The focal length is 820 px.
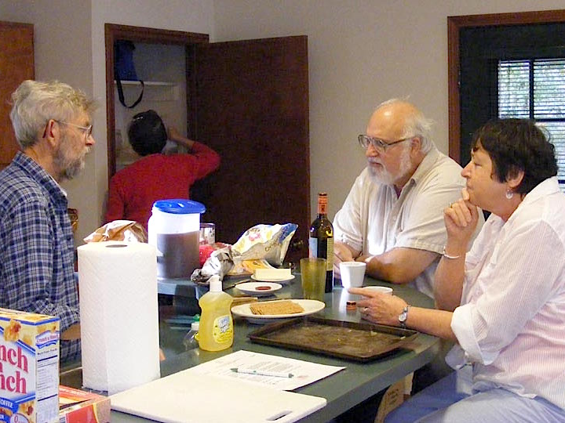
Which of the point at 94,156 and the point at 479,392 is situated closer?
the point at 479,392

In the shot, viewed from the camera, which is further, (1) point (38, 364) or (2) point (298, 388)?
(2) point (298, 388)

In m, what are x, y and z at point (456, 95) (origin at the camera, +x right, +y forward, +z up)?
(0.96, 4.51, 0.64)

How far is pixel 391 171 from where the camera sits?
317 centimetres

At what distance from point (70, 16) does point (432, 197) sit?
2.48 meters

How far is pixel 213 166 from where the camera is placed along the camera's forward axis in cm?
503

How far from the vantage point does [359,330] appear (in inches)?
86.0

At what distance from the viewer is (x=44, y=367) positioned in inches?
53.5

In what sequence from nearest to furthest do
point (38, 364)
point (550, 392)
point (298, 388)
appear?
point (38, 364) < point (298, 388) < point (550, 392)

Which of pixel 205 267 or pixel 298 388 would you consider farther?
pixel 205 267

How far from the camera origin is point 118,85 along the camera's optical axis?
16.6ft

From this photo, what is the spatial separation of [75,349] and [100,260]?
76cm

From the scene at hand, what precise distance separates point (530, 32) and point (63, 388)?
3.50 m

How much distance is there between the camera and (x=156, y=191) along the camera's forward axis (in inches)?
178

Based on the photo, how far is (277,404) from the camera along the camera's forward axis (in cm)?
161

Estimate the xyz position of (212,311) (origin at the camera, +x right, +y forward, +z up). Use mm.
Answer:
(-171, 1988, -243)

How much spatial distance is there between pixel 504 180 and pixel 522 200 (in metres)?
0.08

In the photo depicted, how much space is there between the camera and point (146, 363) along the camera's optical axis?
5.72 ft

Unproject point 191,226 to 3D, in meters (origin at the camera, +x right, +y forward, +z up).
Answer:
(-0.29, 2.60, -0.05)

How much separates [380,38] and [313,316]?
283cm

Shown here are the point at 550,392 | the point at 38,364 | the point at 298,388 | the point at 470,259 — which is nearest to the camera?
the point at 38,364

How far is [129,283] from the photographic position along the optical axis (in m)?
1.68

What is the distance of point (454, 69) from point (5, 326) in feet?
11.7
